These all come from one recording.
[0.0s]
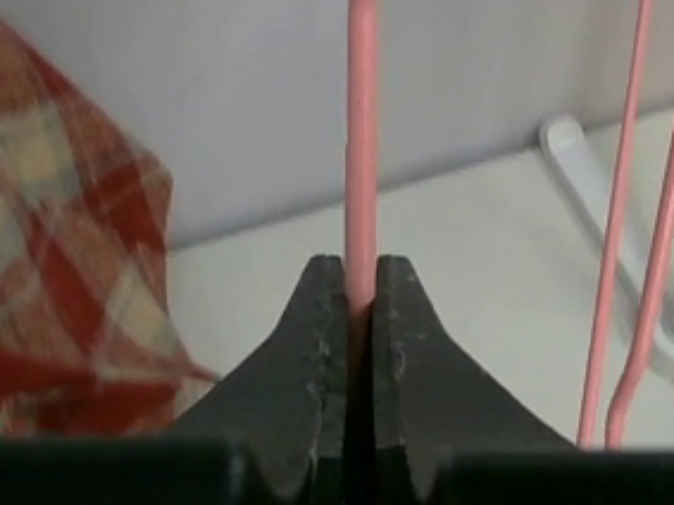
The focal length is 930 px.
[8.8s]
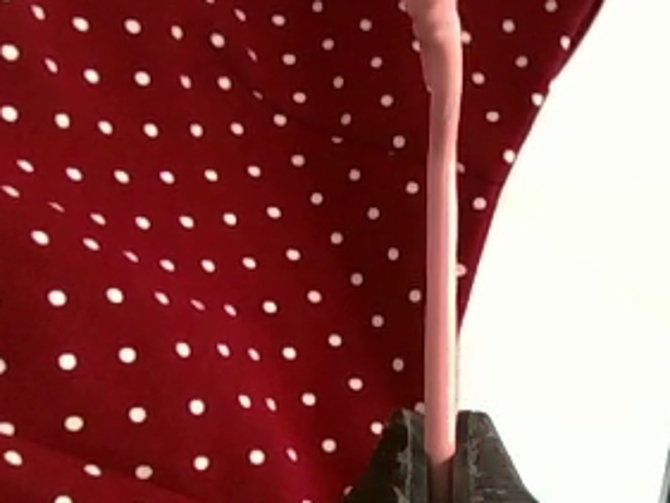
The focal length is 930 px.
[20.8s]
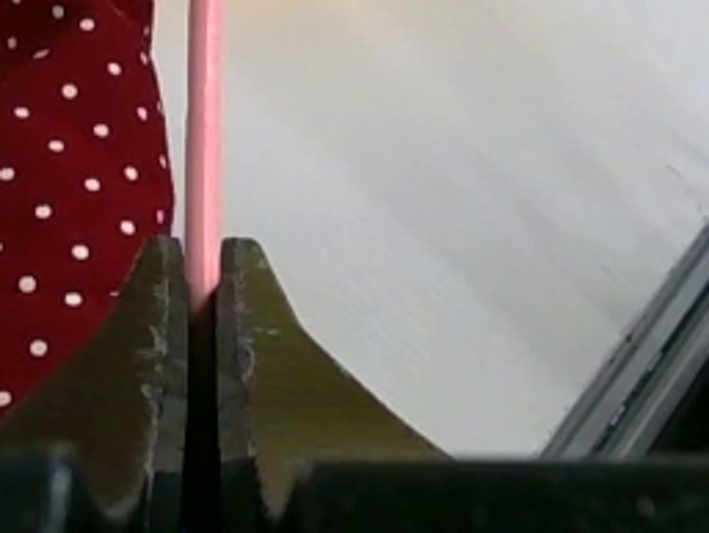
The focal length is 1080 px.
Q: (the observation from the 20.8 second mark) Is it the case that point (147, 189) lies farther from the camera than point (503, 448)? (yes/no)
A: No.
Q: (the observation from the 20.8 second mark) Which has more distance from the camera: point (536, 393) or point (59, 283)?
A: Point (536, 393).
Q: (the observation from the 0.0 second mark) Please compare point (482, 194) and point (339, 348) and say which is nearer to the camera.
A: Point (339, 348).
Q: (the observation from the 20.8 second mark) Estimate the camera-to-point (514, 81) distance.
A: 60.8 cm.
